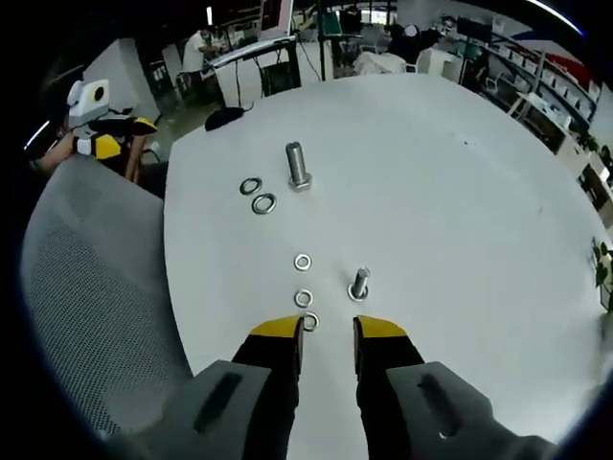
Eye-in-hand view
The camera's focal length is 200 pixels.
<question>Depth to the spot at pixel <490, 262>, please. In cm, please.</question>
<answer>~19.1 cm</answer>
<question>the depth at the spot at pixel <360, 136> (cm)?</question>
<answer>~34.2 cm</answer>
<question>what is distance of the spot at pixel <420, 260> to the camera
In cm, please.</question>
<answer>~20.7 cm</answer>
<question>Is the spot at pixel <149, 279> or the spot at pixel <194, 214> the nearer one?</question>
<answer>the spot at pixel <149, 279></answer>
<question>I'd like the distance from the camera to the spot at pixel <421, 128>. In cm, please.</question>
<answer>~35.7 cm</answer>
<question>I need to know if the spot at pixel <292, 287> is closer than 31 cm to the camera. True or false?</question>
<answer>true</answer>
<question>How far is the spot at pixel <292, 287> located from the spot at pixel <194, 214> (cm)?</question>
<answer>~20.2 cm</answer>
